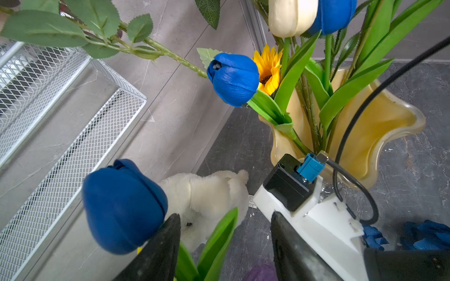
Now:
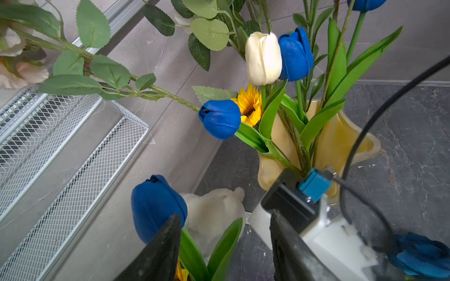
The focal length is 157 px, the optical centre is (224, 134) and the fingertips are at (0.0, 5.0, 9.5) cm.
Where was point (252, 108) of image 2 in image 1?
[269, 74]
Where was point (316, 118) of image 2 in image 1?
[346, 87]
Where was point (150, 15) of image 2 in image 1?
out of view
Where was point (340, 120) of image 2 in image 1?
[373, 91]
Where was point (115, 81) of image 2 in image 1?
[100, 26]
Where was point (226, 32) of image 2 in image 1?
out of view
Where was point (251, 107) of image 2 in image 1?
[268, 72]
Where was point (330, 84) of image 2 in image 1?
[365, 46]
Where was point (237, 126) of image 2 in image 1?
[255, 89]
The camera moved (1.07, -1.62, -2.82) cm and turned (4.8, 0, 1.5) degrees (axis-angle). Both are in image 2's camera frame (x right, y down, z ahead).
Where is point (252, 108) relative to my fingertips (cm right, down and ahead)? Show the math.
Match in image 1: (269, 74)
Lens distortion: small
With the camera's turn undone = (269, 74) rotated by (-4.8, 0, -1.5) degrees = (266, 88)
Disparity in y = 88 - 108 = -20 px
Pixels from centre = 88 - 134 = -46 px
Depth = (focal length * move down - pixels from centre * move ahead) / disparity = (157 * (-1.62) - (-46) * (-2.82)) / (-20) = (-254.34 - 129.72) / (-20) = -384.06 / (-20) = 19.2 cm
Right of the camera: about 3.4 cm
Down from the camera: about -3.0 cm
Offset = (right, down, depth) - fingertips = (3.4, -3.0, 19.2) - (0.0, 5.0, 9.5) = (3.4, -8.0, 9.7) cm
Between the fingers? no
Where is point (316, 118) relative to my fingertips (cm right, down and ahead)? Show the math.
Match in image 1: (346, 87)
Lens distortion: small
With the camera's turn undone = (346, 87) rotated by (-4.8, 0, -1.5) degrees = (342, 98)
Disparity in x = 342 - 316 = 26 px
Pixels from centre = 342 - 224 = 118 px
Depth = (focal length * move right - pixels from centre * move ahead) / disparity = (157 * 1.07 - 118 * (-2.82)) / 26 = (167.99 - (-332.76)) / 26 = 500.75 / 26 = 19.3 cm
Right of the camera: about 11.3 cm
Down from the camera: about -1.8 cm
Offset = (right, down, depth) - fingertips = (11.3, -1.8, 19.3) - (0.0, 5.0, 9.5) = (11.3, -6.8, 9.8) cm
Between the fingers? no
